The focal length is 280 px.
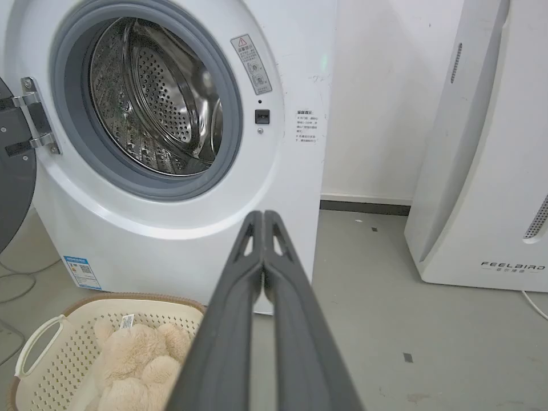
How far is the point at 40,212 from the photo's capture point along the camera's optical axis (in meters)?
0.577

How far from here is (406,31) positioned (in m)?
0.751

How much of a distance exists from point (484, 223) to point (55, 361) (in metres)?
0.891

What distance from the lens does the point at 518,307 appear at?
69.0 cm

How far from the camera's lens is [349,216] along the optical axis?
41.07 inches

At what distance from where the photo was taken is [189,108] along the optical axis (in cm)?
81.1

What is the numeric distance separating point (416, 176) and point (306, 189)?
0.648m

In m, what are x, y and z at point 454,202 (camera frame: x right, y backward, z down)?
(0.406, -0.647, -0.007)

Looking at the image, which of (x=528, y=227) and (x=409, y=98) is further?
(x=409, y=98)

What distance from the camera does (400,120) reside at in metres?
0.866

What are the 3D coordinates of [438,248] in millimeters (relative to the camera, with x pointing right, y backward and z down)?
(393, -689, 103)

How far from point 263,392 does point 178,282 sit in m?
0.286

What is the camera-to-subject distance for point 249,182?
0.488 m

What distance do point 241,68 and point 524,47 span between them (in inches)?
18.45

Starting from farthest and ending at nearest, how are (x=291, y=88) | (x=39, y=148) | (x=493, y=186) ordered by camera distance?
(x=493, y=186), (x=39, y=148), (x=291, y=88)

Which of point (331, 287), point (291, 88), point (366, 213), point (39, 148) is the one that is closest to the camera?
point (291, 88)

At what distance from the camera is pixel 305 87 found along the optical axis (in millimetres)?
379

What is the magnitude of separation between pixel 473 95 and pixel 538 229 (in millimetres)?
335

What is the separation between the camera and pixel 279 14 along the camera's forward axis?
0.341m

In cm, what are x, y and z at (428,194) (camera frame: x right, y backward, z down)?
(39.6, -73.6, -2.7)

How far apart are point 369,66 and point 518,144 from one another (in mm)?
439

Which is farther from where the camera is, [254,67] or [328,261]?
[328,261]

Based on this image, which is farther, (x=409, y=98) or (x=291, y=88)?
(x=409, y=98)
